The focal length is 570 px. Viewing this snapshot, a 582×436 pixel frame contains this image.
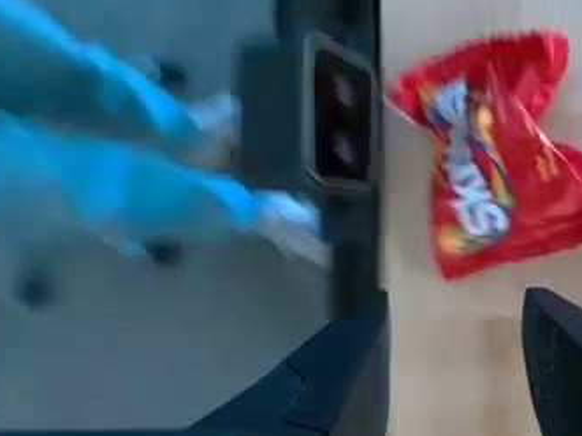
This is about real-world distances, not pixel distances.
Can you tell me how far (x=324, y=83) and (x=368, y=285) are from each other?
3.10 inches

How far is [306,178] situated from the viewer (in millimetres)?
167

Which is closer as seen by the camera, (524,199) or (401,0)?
(524,199)

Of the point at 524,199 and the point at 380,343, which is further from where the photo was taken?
the point at 524,199

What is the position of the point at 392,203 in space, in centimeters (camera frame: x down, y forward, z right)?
(-0.6, 20.8, 3.8)

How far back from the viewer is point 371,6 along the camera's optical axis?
0.692 ft

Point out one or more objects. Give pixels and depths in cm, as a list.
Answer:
- red candy packet [501, 155]: 16.7 cm

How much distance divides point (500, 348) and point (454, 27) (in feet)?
0.38

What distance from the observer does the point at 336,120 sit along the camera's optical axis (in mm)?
178

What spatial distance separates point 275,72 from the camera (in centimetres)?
16.9

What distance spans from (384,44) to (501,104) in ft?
0.20

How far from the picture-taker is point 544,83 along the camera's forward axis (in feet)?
0.52

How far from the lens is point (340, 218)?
0.703 feet

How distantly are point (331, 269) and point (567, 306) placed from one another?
13.4 cm

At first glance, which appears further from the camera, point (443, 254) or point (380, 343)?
point (443, 254)

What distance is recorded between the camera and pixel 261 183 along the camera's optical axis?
0.17m

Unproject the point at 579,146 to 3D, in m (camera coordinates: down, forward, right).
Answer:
(-0.024, 0.174, 0.095)

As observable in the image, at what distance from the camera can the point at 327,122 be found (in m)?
0.17
